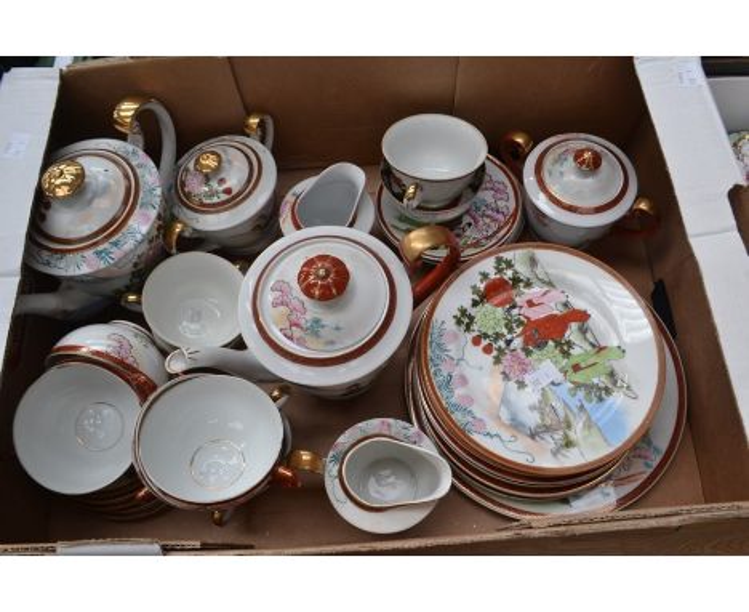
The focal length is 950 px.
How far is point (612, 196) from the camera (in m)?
0.75
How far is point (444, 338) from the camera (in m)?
0.73
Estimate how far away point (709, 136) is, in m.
0.69
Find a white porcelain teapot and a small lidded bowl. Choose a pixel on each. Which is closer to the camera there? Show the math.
White porcelain teapot: pixel (325, 310), depth ≈ 64.7 cm
Small lidded bowl: pixel (575, 186), depth ≈ 75.4 cm
Compare the depths: 64.7 < 75.4
Closer: white porcelain teapot
